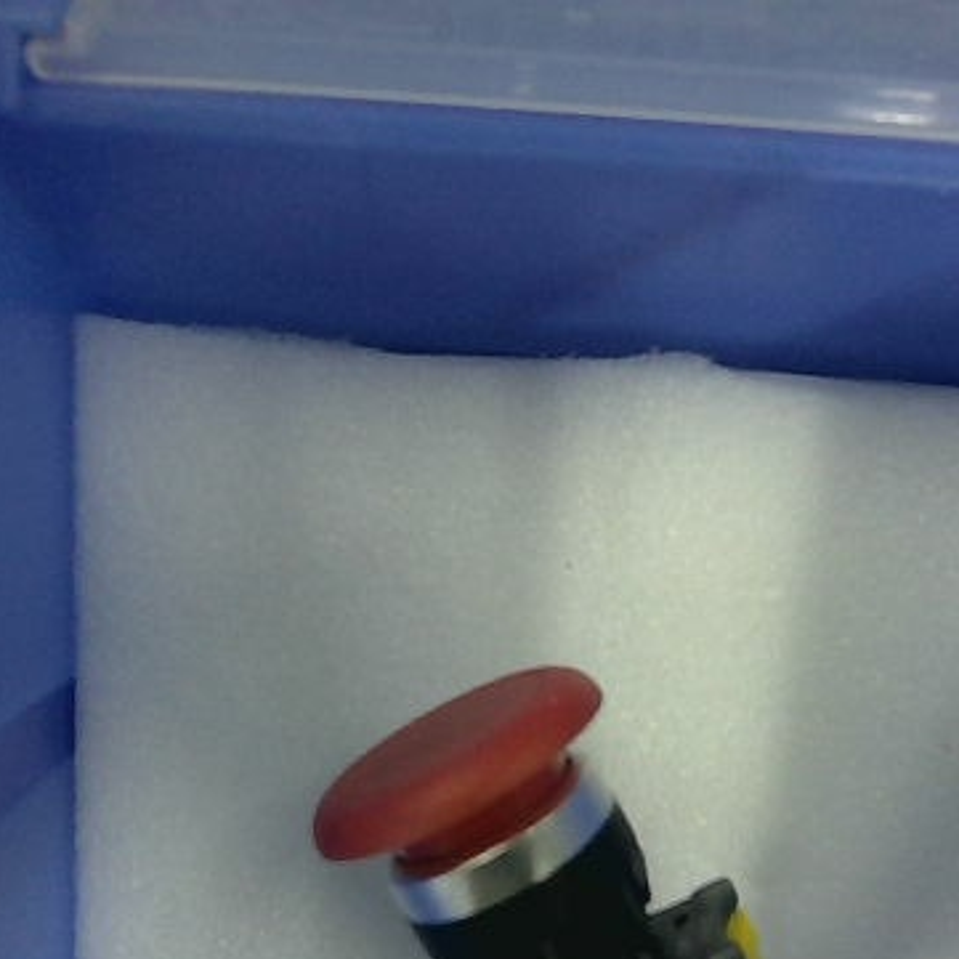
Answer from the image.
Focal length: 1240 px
- farther one between the foam and the red button near 479,769: The foam.
- approx. length of the red button near 479,769: 1.5 inches.
- distance between the foam near 893,625 and the red button near 479,769: 2.9 inches.
